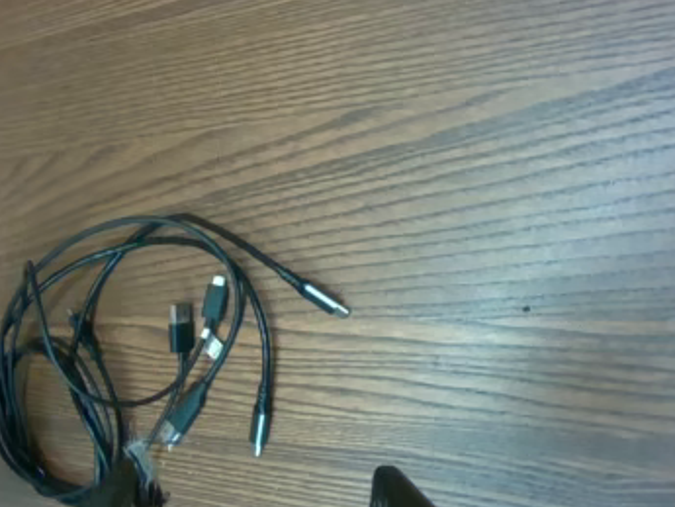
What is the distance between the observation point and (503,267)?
0.335 meters

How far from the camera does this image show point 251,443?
0.378 meters

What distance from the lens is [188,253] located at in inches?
15.80

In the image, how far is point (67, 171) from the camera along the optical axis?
0.442 metres

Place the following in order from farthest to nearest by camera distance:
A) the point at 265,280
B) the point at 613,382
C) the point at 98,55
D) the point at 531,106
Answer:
the point at 98,55 > the point at 265,280 > the point at 531,106 > the point at 613,382

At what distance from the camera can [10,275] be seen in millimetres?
456

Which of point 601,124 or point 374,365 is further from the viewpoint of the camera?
point 374,365

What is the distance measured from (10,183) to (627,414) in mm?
433

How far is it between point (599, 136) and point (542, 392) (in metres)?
0.129

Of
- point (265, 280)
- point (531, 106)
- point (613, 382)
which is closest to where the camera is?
point (613, 382)

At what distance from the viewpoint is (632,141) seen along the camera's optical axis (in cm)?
31.8

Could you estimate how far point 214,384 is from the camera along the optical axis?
1.278 ft

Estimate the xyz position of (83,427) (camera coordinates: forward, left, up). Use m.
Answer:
(0.423, 0.177, -0.121)

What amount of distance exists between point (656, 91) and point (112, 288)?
0.337 metres

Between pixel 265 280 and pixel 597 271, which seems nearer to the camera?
pixel 597 271

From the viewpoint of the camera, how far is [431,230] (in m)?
0.348

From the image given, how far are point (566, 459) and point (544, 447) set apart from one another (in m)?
0.011

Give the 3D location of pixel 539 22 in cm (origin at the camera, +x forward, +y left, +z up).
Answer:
(33.6, -10.1, 11.8)

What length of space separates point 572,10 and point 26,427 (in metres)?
0.439

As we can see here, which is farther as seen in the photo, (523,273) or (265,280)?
(265,280)

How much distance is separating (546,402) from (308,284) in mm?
139

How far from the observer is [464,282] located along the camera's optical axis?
13.43 inches

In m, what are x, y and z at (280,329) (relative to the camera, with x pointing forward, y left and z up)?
(0.376, 0.035, -0.045)
